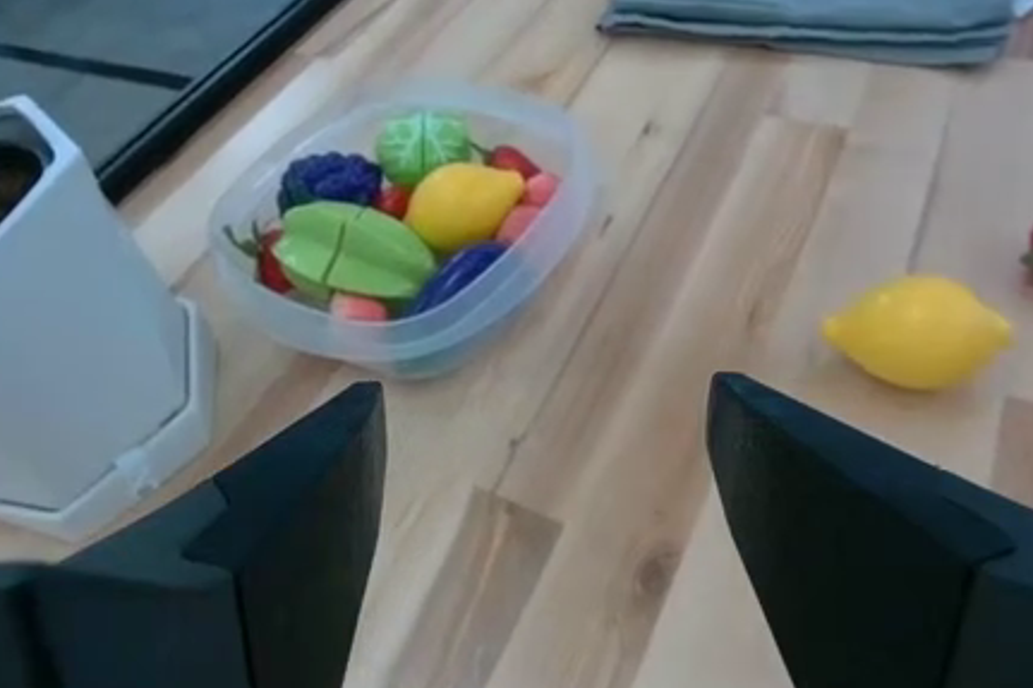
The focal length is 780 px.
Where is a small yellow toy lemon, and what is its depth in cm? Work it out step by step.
Position in the image: (919, 332)
Edge pixels: (880, 377), (955, 284)
Apparent size = sqrt((955 - 880)^2 + (377 - 284)^2) = 119 px
Physical size: about 4.4 cm
Distance = focal length * physical size / apparent size = 780 * 4.4 / 119 = 28.8 cm
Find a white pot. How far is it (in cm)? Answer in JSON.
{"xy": [22, 389], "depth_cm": 27.7}
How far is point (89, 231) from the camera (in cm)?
28.8
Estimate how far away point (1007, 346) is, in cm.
30.6
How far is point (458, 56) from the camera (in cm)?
54.3
